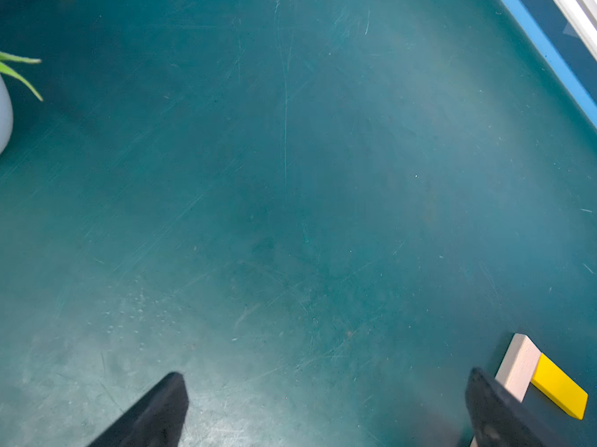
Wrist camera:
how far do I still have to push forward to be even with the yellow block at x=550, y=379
The yellow block at x=550, y=379 is 0.136 m ahead.
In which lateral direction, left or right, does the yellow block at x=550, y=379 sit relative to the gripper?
The answer is right.
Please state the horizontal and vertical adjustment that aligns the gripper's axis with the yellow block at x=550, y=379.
It's 0.239 m to the right and 0.222 m down.
